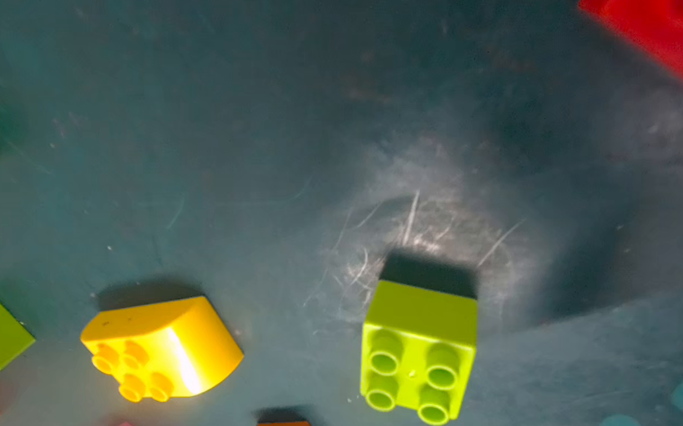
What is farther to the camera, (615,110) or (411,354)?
(411,354)

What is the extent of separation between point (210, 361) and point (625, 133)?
0.147m

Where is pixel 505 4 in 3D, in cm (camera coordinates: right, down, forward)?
(3.3, -3.8, 7.6)

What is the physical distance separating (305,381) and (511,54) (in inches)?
5.11

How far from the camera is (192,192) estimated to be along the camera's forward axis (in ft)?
0.403

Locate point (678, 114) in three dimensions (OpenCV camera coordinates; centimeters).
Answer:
(6.8, -1.8, 7.3)

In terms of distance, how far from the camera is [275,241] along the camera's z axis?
12.2cm

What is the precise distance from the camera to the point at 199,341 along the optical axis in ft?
0.462

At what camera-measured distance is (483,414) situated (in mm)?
129

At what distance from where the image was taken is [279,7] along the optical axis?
0.296 ft

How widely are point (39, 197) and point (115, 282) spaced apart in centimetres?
3.9

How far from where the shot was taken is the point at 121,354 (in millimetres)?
142

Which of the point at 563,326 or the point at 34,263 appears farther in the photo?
the point at 34,263

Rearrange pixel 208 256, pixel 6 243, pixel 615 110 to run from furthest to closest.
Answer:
pixel 6 243, pixel 208 256, pixel 615 110

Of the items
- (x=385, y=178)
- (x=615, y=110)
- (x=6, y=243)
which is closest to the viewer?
(x=615, y=110)

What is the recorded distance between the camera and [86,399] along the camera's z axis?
0.719 ft

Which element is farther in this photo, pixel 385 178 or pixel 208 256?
pixel 208 256

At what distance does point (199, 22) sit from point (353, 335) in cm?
9.8

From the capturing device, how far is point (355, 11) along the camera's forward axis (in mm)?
85

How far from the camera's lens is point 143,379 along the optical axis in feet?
0.492

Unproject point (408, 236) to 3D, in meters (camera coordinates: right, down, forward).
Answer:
(0.020, 0.007, 0.106)

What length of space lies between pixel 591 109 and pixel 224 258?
0.113 meters

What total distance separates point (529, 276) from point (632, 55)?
5.3cm
